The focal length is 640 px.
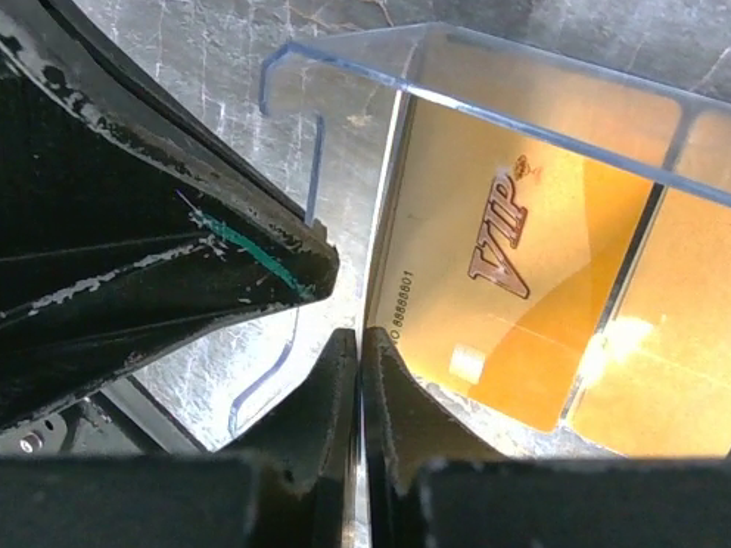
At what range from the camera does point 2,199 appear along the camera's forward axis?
0.092 m

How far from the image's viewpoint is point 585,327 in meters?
0.151

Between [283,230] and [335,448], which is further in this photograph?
[283,230]

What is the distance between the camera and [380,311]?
16.8cm

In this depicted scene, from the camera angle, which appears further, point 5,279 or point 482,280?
point 482,280

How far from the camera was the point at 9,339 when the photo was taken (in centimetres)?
10.7

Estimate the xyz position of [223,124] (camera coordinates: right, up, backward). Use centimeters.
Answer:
(-4.3, 4.6, -19.4)

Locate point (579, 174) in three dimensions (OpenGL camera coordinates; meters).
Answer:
(0.046, 0.021, -0.135)

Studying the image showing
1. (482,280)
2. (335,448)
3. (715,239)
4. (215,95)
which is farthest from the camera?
(215,95)

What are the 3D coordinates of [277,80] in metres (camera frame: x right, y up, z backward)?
(-0.025, 0.055, -0.179)

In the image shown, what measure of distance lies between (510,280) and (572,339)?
0.069 feet

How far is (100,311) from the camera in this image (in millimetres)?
114

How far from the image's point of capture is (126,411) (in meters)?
0.286

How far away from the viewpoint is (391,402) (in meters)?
0.096

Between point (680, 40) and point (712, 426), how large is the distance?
0.089 meters

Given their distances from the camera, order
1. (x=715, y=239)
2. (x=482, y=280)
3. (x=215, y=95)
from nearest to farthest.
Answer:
1. (x=715, y=239)
2. (x=482, y=280)
3. (x=215, y=95)

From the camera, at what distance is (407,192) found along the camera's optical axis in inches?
5.98

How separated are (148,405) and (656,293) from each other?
0.704ft

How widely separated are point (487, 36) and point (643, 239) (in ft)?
0.190

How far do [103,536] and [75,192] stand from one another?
3.07 inches

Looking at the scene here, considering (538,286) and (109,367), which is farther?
(538,286)

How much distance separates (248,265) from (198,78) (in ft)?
0.300

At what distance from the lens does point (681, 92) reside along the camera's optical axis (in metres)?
0.132
